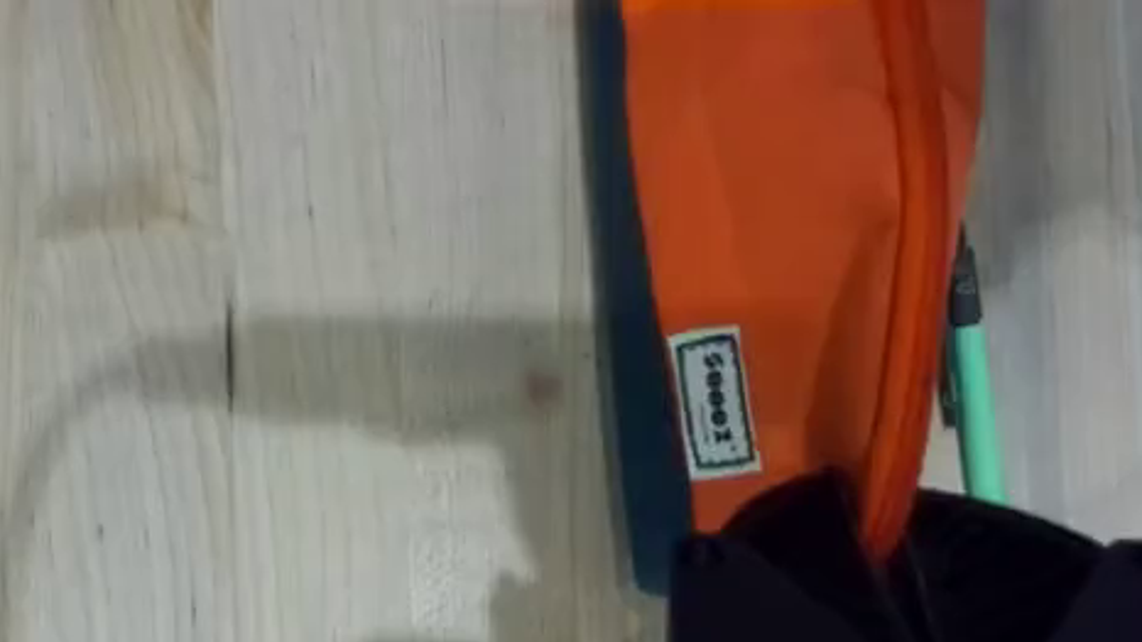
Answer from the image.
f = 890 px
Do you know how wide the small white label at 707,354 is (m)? My estimate is 0.016 metres.
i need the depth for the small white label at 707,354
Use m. Looks like 0.208 metres.
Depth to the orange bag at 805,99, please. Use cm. Roughly 19.5 centimetres from the viewpoint.
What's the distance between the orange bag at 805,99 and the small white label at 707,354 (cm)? My estimate is 6.0 centimetres.
